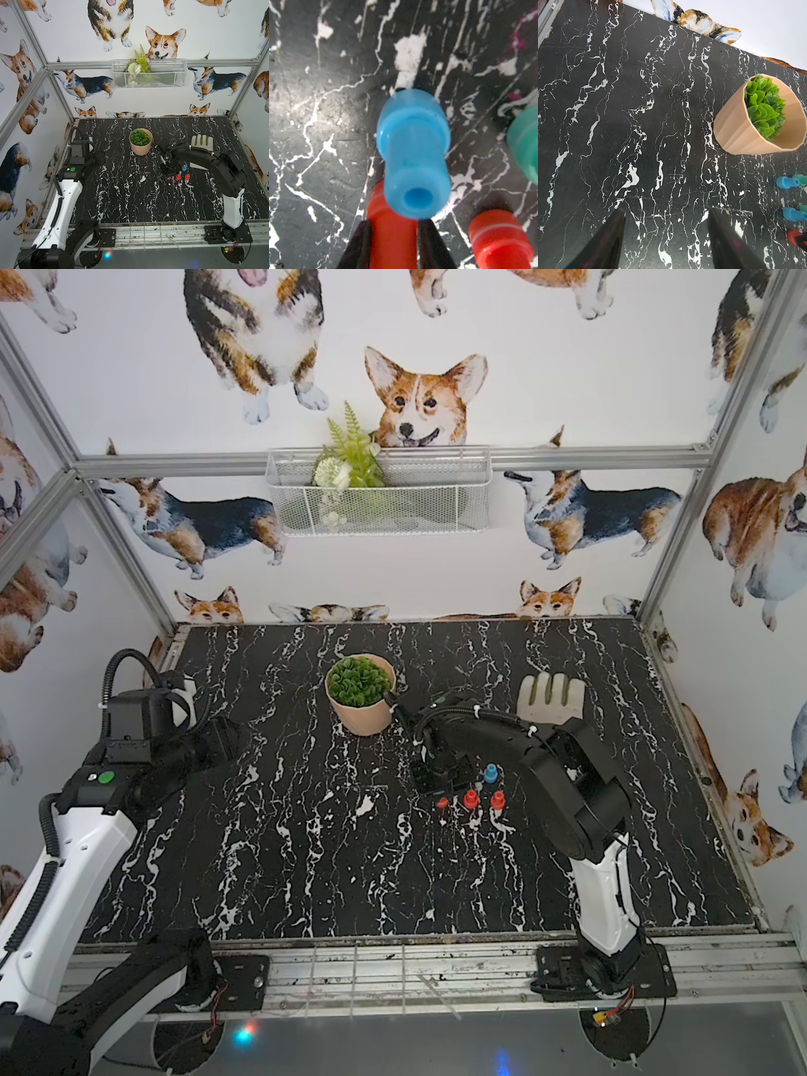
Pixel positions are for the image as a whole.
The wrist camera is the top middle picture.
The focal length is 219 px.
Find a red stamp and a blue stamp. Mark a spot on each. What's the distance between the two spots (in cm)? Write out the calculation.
Red stamp: at (391, 257), depth ≈ 7.7 cm
Blue stamp: at (414, 151), depth ≈ 6.0 cm
Difference in the image plane ≈ 3.9 cm
Depth difference = 7.7 − 6.0 = 1.7 cm
Straight-line distance = √(difference in the image plane² + depth difference²) = √(3.9² + 1.7²) = 4.3 cm
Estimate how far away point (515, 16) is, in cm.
7.3
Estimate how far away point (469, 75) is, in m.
0.082
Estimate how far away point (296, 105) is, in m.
0.089
